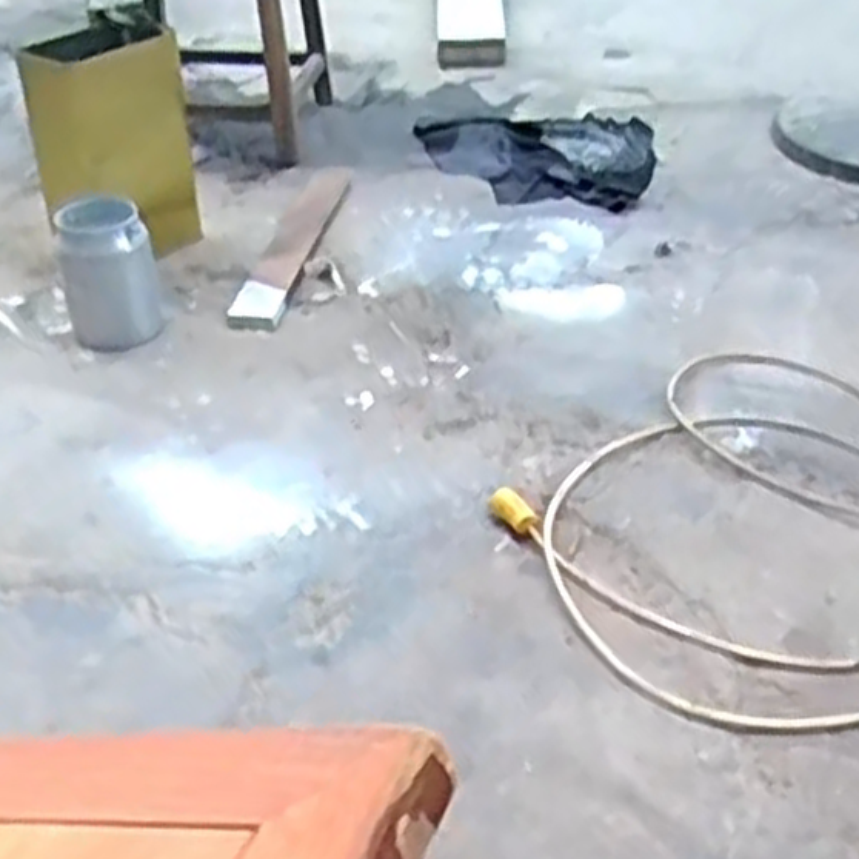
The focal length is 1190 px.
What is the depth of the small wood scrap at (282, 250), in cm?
144.7
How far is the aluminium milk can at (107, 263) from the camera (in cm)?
125.4
